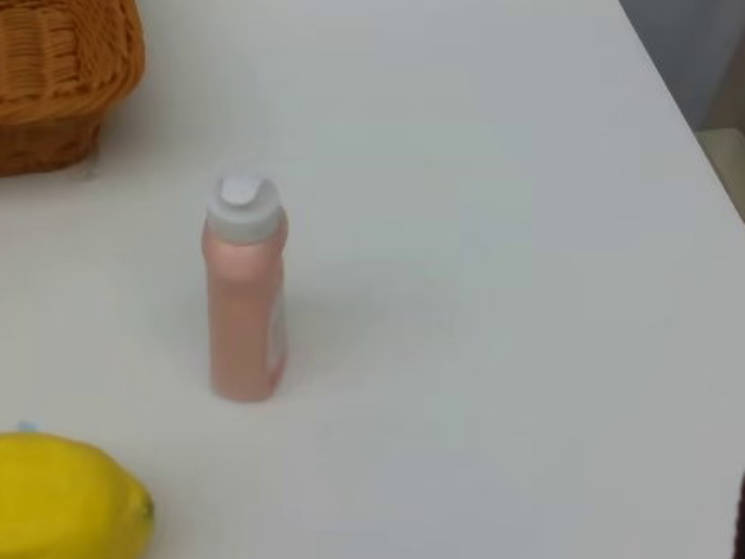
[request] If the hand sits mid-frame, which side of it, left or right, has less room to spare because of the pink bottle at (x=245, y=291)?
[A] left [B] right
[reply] A
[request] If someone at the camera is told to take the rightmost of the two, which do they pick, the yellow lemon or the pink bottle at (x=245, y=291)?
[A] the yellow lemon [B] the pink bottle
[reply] B
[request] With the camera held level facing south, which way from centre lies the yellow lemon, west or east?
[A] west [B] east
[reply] B
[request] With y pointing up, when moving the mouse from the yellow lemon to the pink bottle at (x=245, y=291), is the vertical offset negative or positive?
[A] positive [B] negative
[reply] A
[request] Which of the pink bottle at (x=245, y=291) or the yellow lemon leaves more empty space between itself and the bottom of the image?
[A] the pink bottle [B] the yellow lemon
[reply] A
